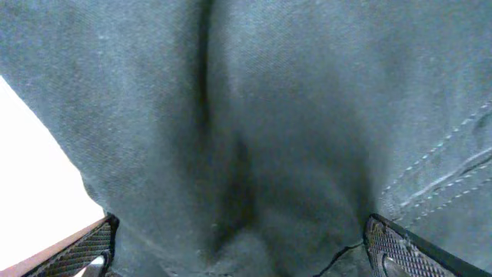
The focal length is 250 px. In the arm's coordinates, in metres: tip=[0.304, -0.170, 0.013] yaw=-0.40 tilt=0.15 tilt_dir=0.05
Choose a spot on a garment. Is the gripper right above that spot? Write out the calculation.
Garment: at (257, 120)
Going straight down, the gripper lands at: (242, 216)
Gap right in the picture: about 0.005 m
Gap up in the picture: about 0.040 m
Picture right, in the arm's axes = (cos(yaw), sin(yaw)) = (cos(-0.40), sin(-0.40)) = (0.921, -0.389)
Picture up, in the arm's axes = (-sin(yaw), cos(yaw)) = (0.389, 0.921)
Move = gap right * picture right + gap up * picture up = 0.005 * (0.921, -0.389) + 0.040 * (0.389, 0.921) = (0.020, 0.035) m
New position = tip + move = (0.304, -0.170) + (0.020, 0.035) = (0.324, -0.135) m
Length of the move = sqrt(0.020^2 + 0.035^2) = 0.040 m
Lined up (within 0.02 m)? 0.040 >= 0.02, so no
